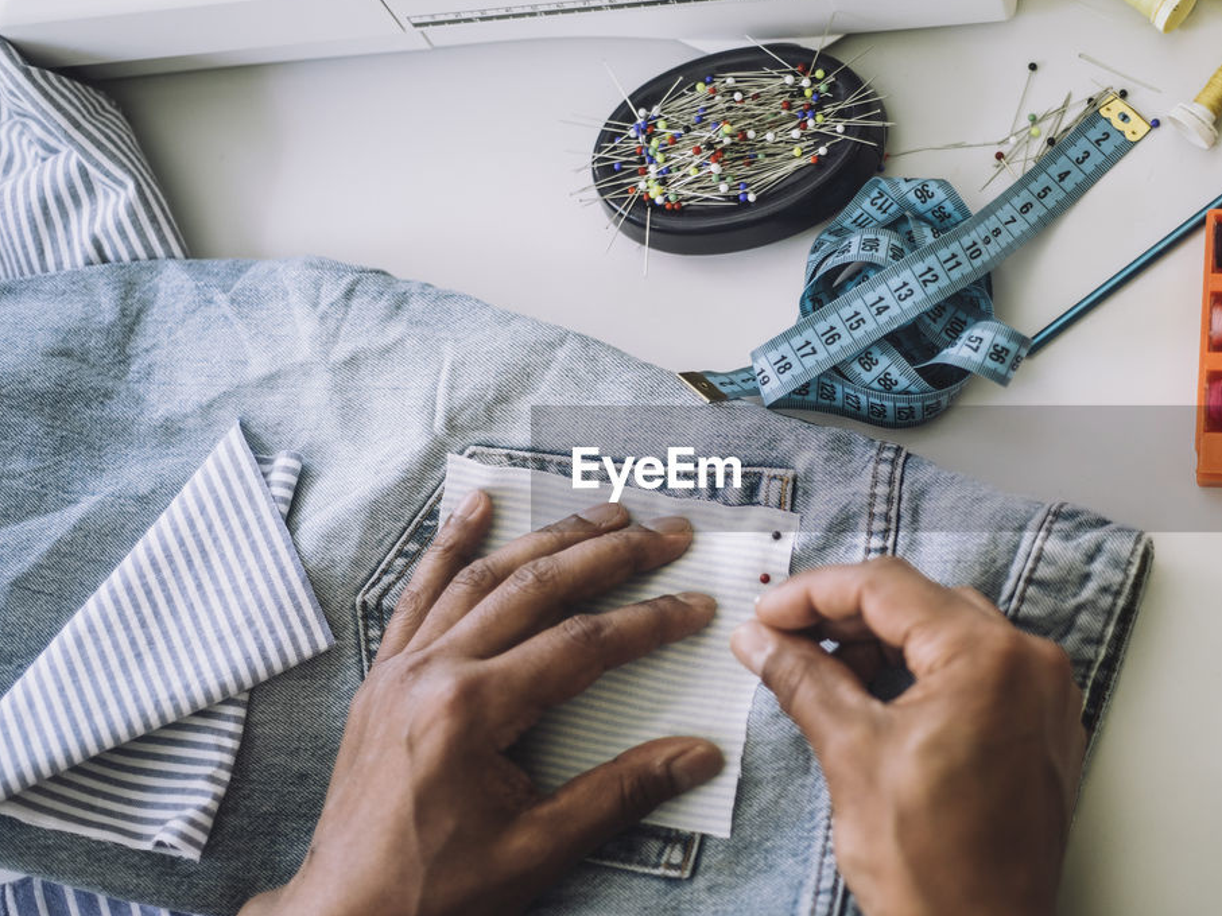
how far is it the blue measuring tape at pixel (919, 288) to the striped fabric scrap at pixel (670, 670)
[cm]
18.0

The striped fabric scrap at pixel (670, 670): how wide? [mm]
123

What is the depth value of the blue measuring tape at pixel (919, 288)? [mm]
687

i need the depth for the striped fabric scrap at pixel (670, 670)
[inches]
25.7

